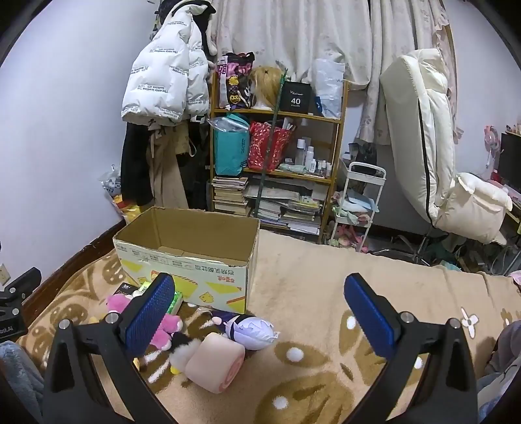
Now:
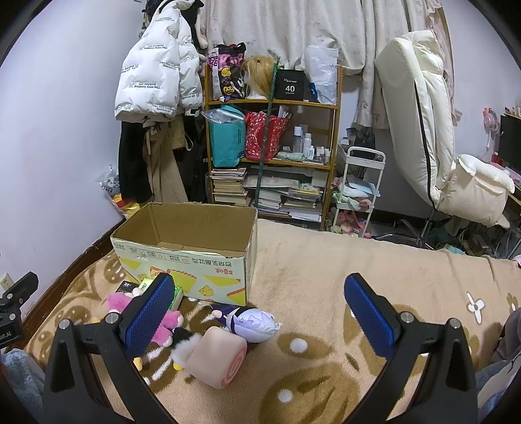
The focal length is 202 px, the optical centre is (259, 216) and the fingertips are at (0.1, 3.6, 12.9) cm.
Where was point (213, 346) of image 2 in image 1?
[212, 352]
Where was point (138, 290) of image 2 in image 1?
[138, 292]
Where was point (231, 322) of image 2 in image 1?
[230, 329]
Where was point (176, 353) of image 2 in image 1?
[175, 357]
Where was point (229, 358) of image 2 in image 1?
[227, 364]
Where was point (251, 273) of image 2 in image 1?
[251, 282]
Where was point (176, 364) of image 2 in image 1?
[173, 368]
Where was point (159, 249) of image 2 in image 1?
[162, 254]
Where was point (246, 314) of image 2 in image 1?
[246, 322]
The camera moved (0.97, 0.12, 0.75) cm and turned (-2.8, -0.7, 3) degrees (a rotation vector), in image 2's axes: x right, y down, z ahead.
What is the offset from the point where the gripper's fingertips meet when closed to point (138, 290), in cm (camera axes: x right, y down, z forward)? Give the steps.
In image 1: (138, 292)
Lens distortion: too large to triangulate
Depth ≈ 25.7 cm
Right of the camera ≈ -18.9 cm
Down from the camera ≈ 11.5 cm
From the fingertips = (right, down, depth) - fingertips = (-18.9, 11.5, 25.7) - (0.1, 3.6, 12.9) = (-19.0, 7.9, 12.8) cm
If I closed now, would that point be between the fingertips? no
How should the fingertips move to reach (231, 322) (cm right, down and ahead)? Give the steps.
In image 1: (230, 329)
Lens distortion: too large to triangulate
Depth ≈ 23.5 cm
Right of the camera ≈ -3.7 cm
Down from the camera ≈ 13.9 cm
From the fingertips = (right, down, depth) - fingertips = (-3.7, 13.9, 23.5) - (0.1, 3.6, 12.9) = (-3.8, 10.3, 10.6) cm
If I closed now, would that point be between the fingertips? no
